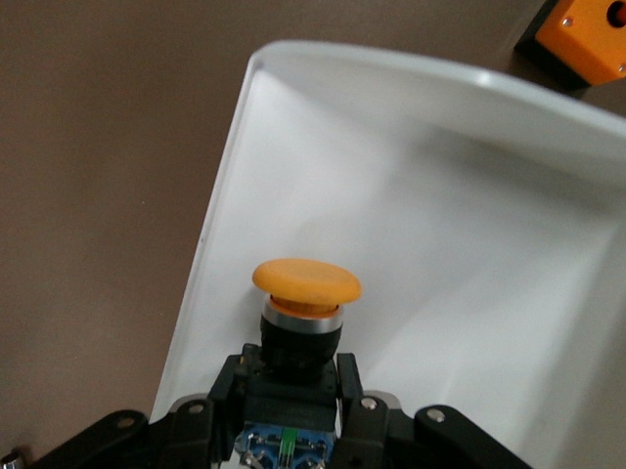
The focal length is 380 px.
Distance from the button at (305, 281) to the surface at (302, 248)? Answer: 6 cm
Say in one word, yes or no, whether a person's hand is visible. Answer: No
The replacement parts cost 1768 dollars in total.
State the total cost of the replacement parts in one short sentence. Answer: The replacement parts cost 1768 dollars.
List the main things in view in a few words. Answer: White bin, yellow-orange push button, black gripper, orange box
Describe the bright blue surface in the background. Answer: It's brown, not blue.
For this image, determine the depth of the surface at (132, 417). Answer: 11 cm
